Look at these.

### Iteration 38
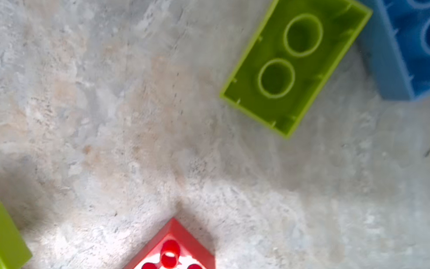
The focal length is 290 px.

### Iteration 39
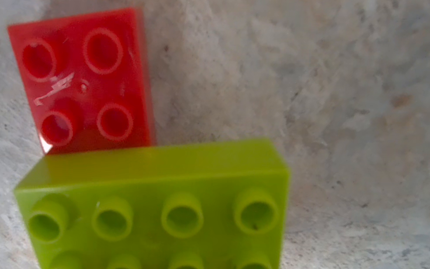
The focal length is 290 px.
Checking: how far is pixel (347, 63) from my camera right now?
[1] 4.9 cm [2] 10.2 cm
2
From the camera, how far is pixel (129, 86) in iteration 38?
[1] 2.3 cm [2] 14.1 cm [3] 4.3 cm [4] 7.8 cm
2
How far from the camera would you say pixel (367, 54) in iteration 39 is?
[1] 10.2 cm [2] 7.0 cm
1
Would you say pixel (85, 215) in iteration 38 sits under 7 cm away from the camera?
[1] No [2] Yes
1
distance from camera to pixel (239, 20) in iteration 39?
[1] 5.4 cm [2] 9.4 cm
2
